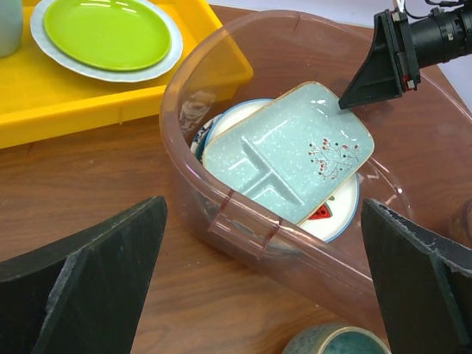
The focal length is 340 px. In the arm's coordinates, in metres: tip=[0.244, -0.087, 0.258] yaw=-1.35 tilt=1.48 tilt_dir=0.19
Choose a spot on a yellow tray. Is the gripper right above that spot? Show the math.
Yellow tray: pixel (34, 90)
Where the gripper would land: (178, 312)
Offset right in the picture ≈ -0.209 m
Offset up in the picture ≈ 0.226 m
Picture right, in the arm's axes = (cos(yaw), sin(yaw)) = (cos(-1.35), sin(-1.35)) = (0.219, -0.976)
Picture up, in the arm's axes = (-sin(yaw), cos(yaw)) = (0.976, 0.219)
Move = offset right · picture right + offset up · picture up = -0.209 · (0.219, -0.976) + 0.226 · (0.976, 0.219) = (0.175, 0.253) m
Goal = tip + move = (0.244, -0.087) + (0.175, 0.253) = (0.419, 0.166) m
Distance to move = √(0.175² + 0.253²) = 0.308 m
Lined up (within 0.02 m)? 0.308 ≥ 0.02, so no
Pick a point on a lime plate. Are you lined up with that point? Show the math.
Lime plate: pixel (103, 29)
Where the gripper would land: (178, 312)
Offset right in the picture ≈ -0.160 m
Offset up in the picture ≈ 0.326 m
Picture right, in the arm's axes = (cos(yaw), sin(yaw)) = (cos(-1.35), sin(-1.35)) = (0.219, -0.976)
Picture up, in the arm's axes = (-sin(yaw), cos(yaw)) = (0.976, 0.219)
Move = offset right · picture right + offset up · picture up = -0.160 · (0.219, -0.976) + 0.326 · (0.976, 0.219) = (0.283, 0.228) m
Goal = tip + move = (0.244, -0.087) + (0.283, 0.228) = (0.527, 0.141) m
Distance to move = √(0.283² + 0.228²) = 0.363 m
Lined up (within 0.02 m)? 0.363 ≥ 0.02, so no
